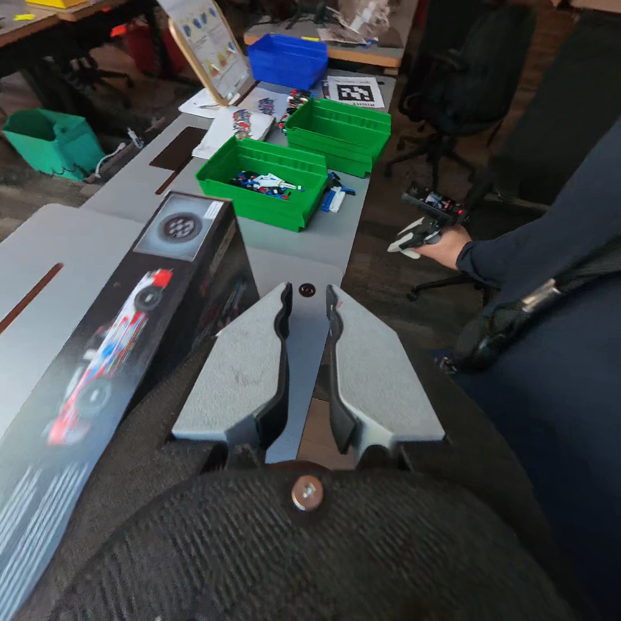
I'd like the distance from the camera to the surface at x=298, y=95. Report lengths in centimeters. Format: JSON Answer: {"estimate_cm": 95.4}
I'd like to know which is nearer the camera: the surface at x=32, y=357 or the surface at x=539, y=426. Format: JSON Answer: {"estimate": "surface at x=539, y=426"}
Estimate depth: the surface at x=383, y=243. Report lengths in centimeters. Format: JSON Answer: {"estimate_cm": 163.5}
